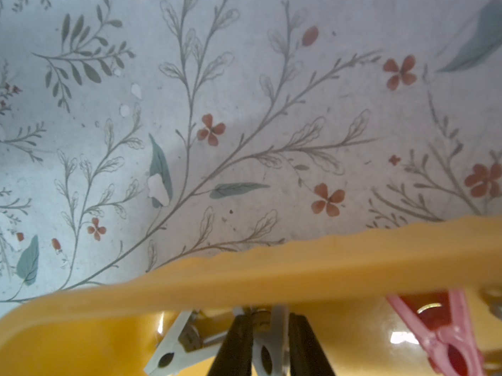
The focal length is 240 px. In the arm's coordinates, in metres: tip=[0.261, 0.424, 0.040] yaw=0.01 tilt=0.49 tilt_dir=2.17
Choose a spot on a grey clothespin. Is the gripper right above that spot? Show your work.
Grey clothespin: at (272, 355)
Spot straight below the gripper: (271, 329)
Gap right in the image ≈ 0.001 m
Gap up in the image ≈ -0.010 m
Image right, in the arm's axes = (cos(yaw), sin(yaw)) = (cos(0.01), sin(0.01)) = (1.000, 0.010)
Image up, in the arm's axes = (-sin(yaw), cos(yaw)) = (-0.010, 1.000)
Move = gap right * image right + gap up * image up = 0.001 * (1.000, 0.010) + (-0.010) * (-0.010, 1.000) = (0.001, -0.010) m
New position = tip + move = (0.261, 0.424) + (0.001, -0.010) = (0.262, 0.414) m
Length of the move = sqrt(0.001^2 + (-0.010)^2) = 0.010 m
Lined up (within 0.02 m)? 0.010 < 0.02, so yes
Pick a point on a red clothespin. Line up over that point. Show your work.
Red clothespin: at (447, 340)
Spot straight below the gripper: (271, 329)
Gap right in the image ≈ 0.063 m
Gap up in the image ≈ 0.003 m
Image right, in the arm's axes = (cos(yaw), sin(yaw)) = (cos(0.01), sin(0.01)) = (1.000, 0.010)
Image up, in the arm's axes = (-sin(yaw), cos(yaw)) = (-0.010, 1.000)
Move = gap right * image right + gap up * image up = 0.063 * (1.000, 0.010) + 0.003 * (-0.010, 1.000) = (0.063, 0.004) m
New position = tip + move = (0.261, 0.424) + (0.063, 0.004) = (0.324, 0.428) m
Length of the move = sqrt(0.063^2 + 0.004^2) = 0.063 m
Lined up to begin with (within 0.02 m)? 0.063 >= 0.02, so no
